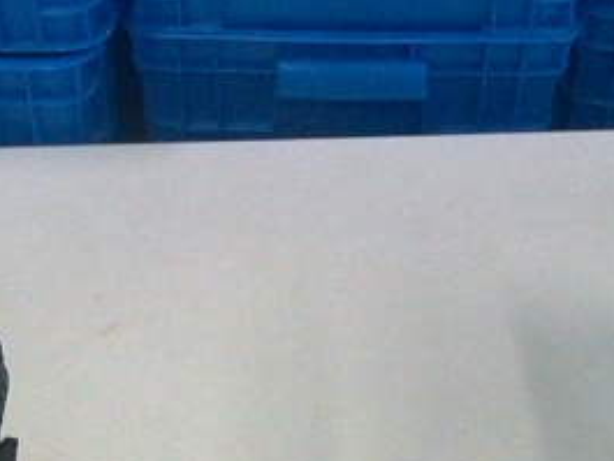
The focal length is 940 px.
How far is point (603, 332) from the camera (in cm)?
46.2
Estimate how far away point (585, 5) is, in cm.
68.7
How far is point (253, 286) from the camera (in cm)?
49.4
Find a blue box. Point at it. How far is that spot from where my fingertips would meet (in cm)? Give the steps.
Where the fingertips would meet: at (395, 341), depth ~ 10.0 cm
Blue box: at (279, 82), depth ~ 64.6 cm
Forward = object depth - fingertip depth = 64.6 - 10.0 = 54.6 cm
Right of the fingertips ~ -3.2 cm
Down from the fingertips ~ -5.5 cm
Total distance = sqrt(forward**2 + right**2 + down**2) = sqrt(54.6**2 + (-3.2)**2 + (-5.5)**2) = 55.0 cm
